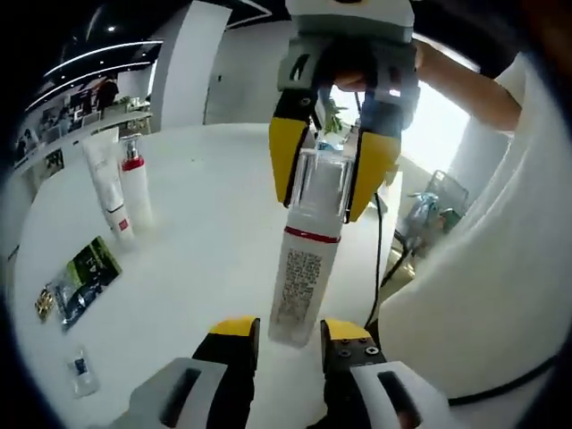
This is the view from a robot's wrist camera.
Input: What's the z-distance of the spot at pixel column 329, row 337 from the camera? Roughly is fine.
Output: 9 cm
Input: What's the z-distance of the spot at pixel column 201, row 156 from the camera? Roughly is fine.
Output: 55 cm
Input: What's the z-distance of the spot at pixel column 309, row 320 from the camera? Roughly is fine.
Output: 10 cm
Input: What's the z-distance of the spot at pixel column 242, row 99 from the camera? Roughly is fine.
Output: 242 cm
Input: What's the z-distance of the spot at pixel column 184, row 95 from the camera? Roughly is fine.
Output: 175 cm
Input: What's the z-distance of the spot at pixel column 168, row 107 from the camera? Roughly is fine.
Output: 169 cm
